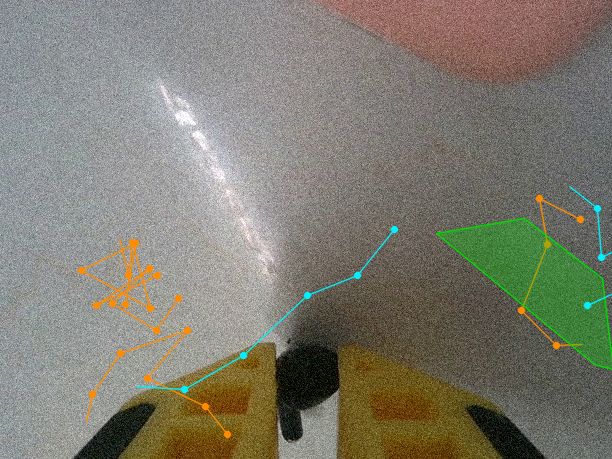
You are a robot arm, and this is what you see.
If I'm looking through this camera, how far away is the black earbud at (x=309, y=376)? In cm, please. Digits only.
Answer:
8.9
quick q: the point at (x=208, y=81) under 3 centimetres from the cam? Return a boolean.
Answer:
False
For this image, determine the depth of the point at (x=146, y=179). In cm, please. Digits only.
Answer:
9.3
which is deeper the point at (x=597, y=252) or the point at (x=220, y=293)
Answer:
point at (x=220, y=293)
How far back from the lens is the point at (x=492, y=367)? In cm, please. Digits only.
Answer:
8.7
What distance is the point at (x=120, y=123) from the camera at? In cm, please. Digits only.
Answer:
9.0
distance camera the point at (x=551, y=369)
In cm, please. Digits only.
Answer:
8.3
